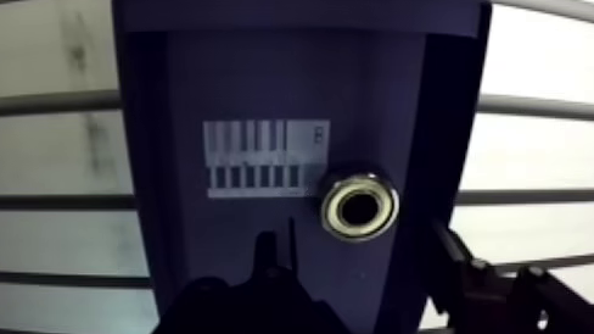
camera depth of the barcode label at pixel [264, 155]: 19 cm
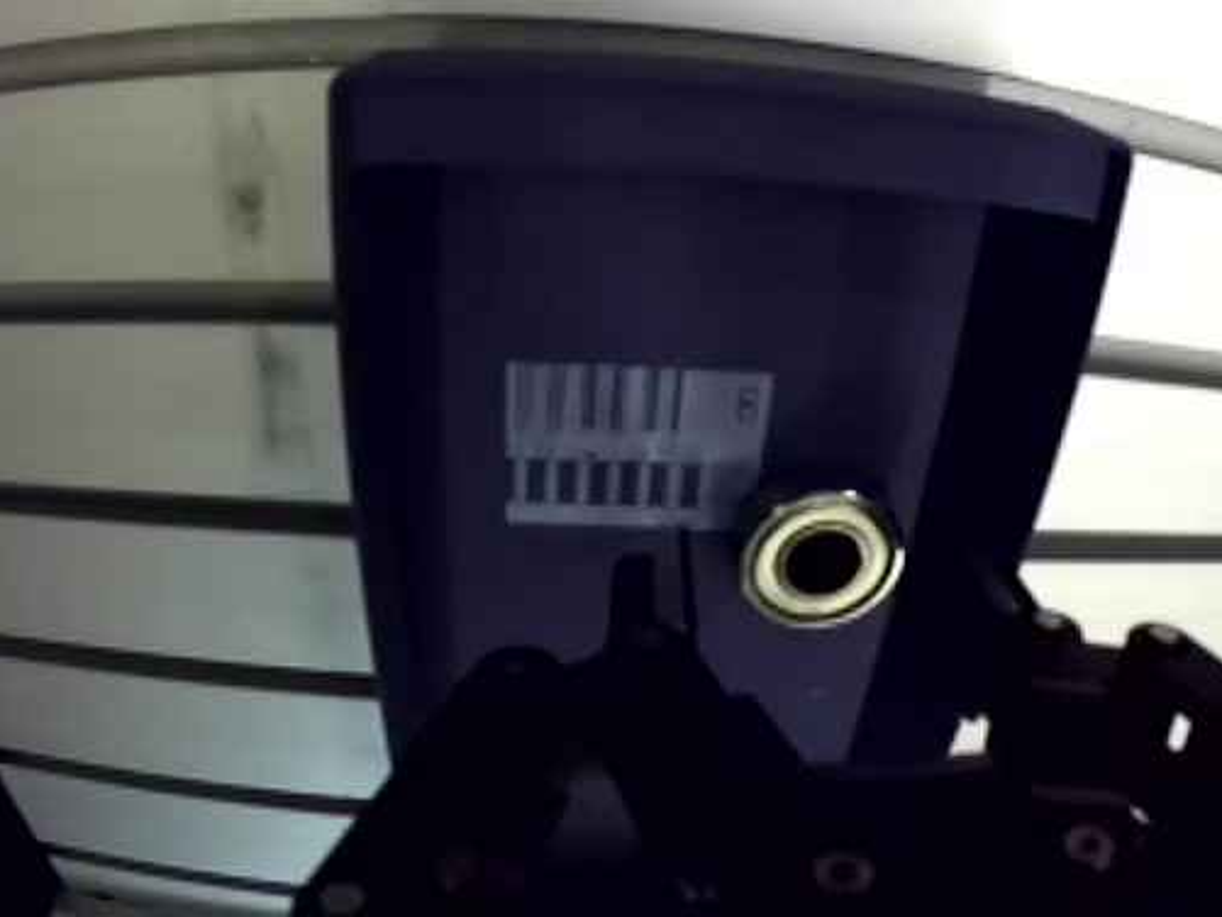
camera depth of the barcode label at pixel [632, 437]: 18 cm
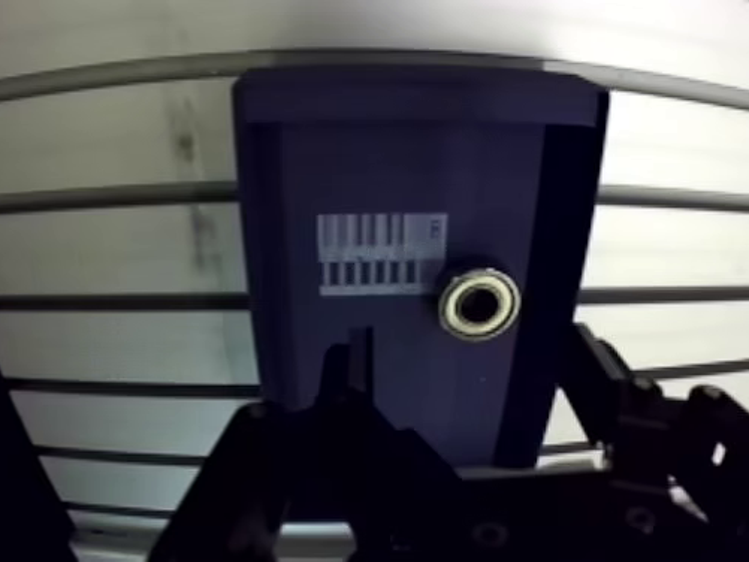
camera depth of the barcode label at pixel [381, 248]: 23 cm
